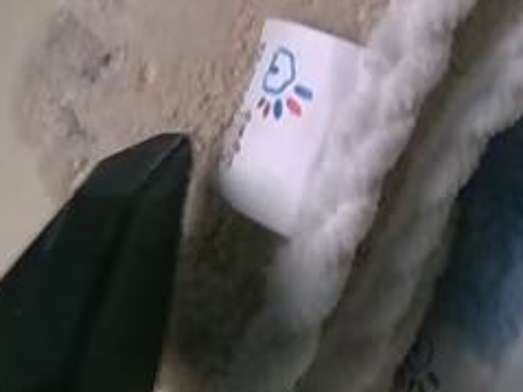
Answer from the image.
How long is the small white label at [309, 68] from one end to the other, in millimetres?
~26 millimetres.
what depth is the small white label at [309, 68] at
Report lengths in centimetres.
~11.2 centimetres.
